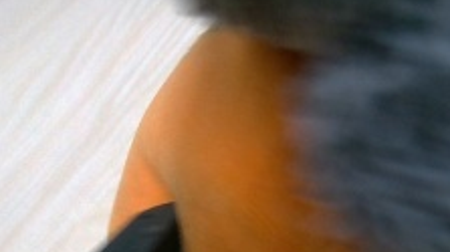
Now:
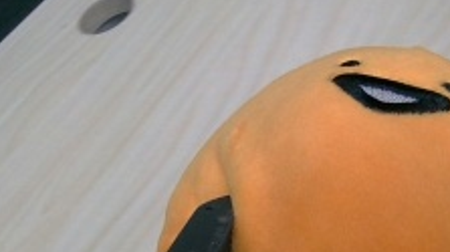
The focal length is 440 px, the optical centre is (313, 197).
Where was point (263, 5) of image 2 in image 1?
[48, 54]
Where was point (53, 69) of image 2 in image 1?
out of view
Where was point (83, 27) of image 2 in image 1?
out of view
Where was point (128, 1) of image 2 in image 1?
out of view
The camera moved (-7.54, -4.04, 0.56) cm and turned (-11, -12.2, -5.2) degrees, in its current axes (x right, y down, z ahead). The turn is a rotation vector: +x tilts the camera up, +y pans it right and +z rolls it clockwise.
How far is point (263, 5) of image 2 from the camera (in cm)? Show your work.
Same point in image 1: (48, 54)
Lens distortion: small
Without the rotation = (48, 54) rotated by (11, 12.2, 5.2) degrees = (163, -47)
Shift in x = 163 - 263 = -100 px
Pixels from centre = 163 - 313 = -150 px
Depth = (focal length * move right - pixels from centre * move ahead) / shift = (440 * (-7.54) - (-150) * 0.56) / (-100) = (-3317.6 - (-84)) / (-100) = -3233.6 / (-100) = 32.3 cm
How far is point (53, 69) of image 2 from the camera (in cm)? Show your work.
Same point in image 1: out of view, so can't triangulate
Estimated depth: about 33.7 cm
